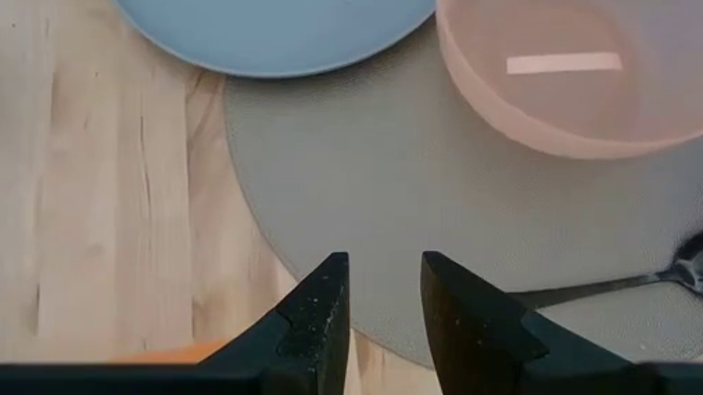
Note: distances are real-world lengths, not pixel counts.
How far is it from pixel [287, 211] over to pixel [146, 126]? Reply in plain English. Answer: Around 110 millimeters, point to point.
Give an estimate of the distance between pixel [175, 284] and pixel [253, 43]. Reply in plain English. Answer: About 161 millimeters apart.
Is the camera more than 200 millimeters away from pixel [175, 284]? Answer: yes
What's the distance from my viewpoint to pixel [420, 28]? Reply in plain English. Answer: Somewhere near 302 millimeters.
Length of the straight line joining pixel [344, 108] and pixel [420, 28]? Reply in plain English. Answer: About 78 millimeters, straight-line.
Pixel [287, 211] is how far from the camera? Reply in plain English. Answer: Somewhere near 272 millimeters.
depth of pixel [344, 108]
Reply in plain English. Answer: About 289 millimeters from the camera.
